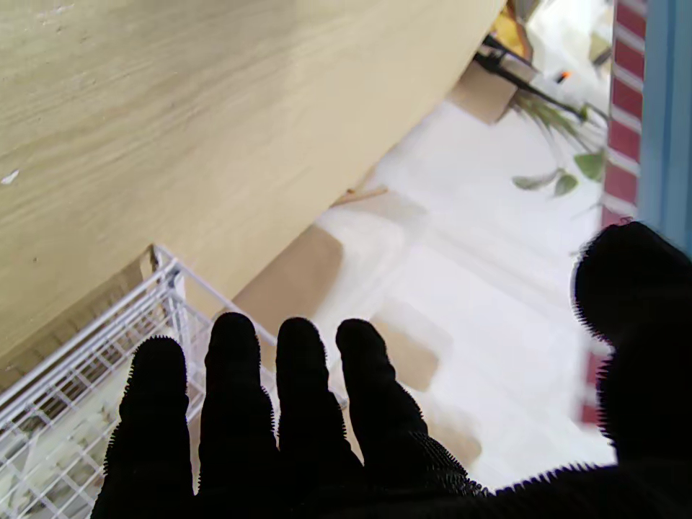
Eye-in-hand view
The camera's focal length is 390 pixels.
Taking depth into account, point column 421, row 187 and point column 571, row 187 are 32.4 cm apart.
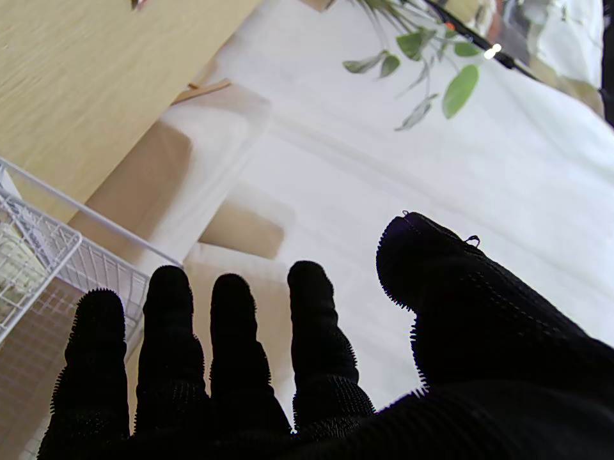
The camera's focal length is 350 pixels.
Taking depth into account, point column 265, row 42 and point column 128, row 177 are 42.4 cm apart.
